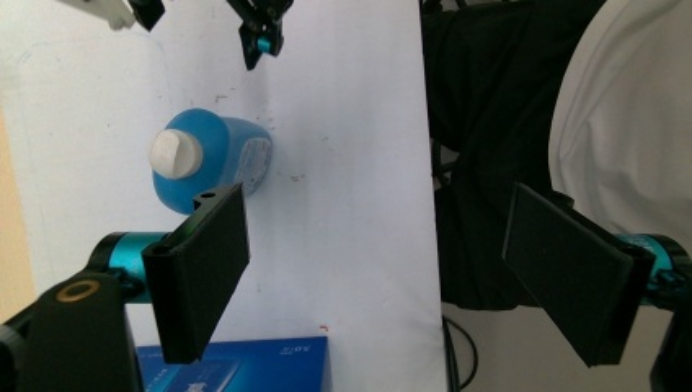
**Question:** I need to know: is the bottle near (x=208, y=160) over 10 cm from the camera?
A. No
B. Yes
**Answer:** B. Yes

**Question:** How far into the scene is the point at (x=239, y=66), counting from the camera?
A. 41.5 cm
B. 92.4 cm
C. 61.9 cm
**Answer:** A. 41.5 cm

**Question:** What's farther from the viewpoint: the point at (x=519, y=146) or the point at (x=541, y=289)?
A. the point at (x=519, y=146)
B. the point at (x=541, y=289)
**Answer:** A. the point at (x=519, y=146)

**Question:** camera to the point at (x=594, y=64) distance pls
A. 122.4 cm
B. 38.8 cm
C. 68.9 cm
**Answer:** B. 38.8 cm

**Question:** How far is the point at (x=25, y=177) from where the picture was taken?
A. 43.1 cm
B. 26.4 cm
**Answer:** A. 43.1 cm

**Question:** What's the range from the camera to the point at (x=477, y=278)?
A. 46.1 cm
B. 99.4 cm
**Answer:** A. 46.1 cm

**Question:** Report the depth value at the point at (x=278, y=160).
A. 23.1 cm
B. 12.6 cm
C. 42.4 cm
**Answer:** C. 42.4 cm

